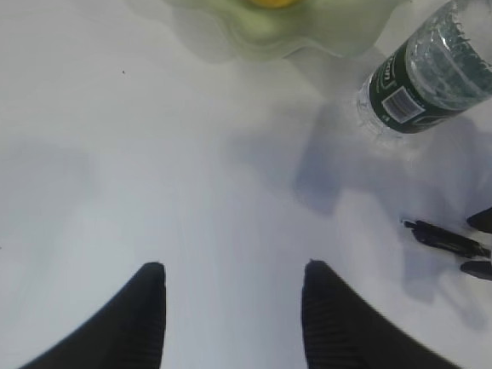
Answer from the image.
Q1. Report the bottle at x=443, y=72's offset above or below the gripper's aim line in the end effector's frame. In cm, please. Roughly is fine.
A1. 4 up

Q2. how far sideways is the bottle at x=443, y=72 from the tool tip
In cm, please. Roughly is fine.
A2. 12 to the right

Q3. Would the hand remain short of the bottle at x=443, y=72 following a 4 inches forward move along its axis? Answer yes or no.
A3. Yes.

